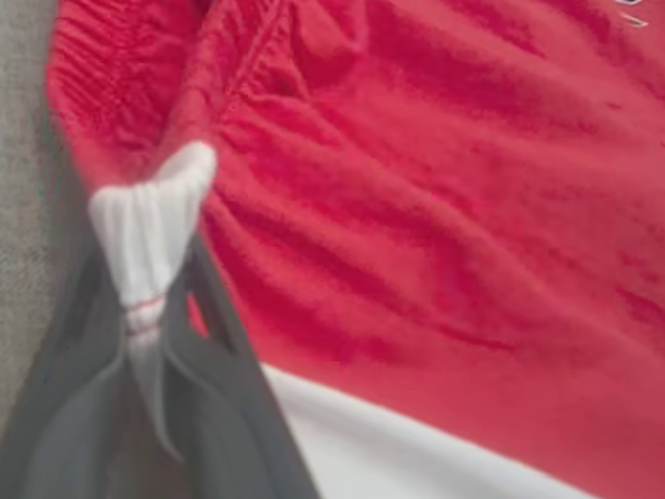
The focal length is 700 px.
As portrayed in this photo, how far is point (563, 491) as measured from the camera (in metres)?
0.129

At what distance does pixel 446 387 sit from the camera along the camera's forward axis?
0.137 metres

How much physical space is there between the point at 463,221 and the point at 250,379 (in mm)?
81

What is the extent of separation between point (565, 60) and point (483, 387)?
13.1 centimetres

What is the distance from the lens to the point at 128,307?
83 millimetres

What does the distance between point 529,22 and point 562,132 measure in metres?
0.063

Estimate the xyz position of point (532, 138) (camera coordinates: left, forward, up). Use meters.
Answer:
(-0.046, 0.182, 0.027)

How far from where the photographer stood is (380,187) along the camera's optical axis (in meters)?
0.145

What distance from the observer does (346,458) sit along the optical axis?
11.7cm

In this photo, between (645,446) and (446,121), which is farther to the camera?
(446,121)

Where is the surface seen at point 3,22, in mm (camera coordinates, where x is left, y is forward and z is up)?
(67, 134, 48)

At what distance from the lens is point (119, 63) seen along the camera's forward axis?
138mm

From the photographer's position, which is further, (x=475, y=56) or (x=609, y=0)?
(x=609, y=0)

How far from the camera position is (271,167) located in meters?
0.140

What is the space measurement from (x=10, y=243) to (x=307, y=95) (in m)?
0.073

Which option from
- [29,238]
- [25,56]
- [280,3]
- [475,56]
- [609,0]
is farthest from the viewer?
[609,0]

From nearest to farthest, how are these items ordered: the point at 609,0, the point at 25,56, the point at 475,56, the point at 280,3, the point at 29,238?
the point at 29,238 < the point at 25,56 < the point at 280,3 < the point at 475,56 < the point at 609,0

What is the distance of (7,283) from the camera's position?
0.346ft

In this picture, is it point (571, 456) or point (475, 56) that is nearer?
point (571, 456)

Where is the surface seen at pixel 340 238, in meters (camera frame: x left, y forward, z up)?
(-0.001, 0.137, 0.002)

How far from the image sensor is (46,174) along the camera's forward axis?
12.0 centimetres

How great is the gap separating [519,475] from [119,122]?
3.68 inches

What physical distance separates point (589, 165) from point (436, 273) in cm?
5.8
